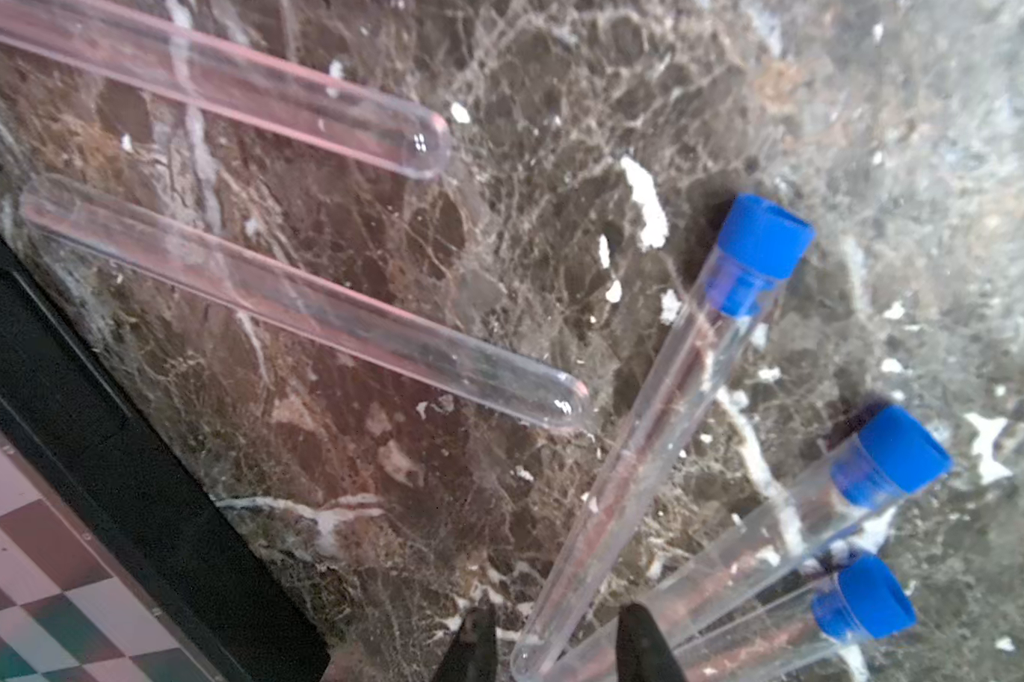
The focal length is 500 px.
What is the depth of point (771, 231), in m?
0.090
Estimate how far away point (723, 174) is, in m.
0.102
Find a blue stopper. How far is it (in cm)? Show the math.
Location: (864, 606)
Edge pixels: (822, 629), (899, 583)
Apparent size = √((899 - 822)² + (629 - 583)²) = 90 px
Physical size ≈ 2.4 cm
Depth = focal length · physical size / apparent size = 500 · 2.4 / 90 = 13.3 cm
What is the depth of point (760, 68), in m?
0.093
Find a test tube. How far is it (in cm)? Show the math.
Location: (62, 24)
Edge pixels: (130, 84), (153, 16)
Apparent size = √((153 - 130)² + (84 - 16)²) = 72 px
Physical size ≈ 1.7 cm
Depth = focal length · physical size / apparent size = 500 · 1.7 / 72 = 11.8 cm
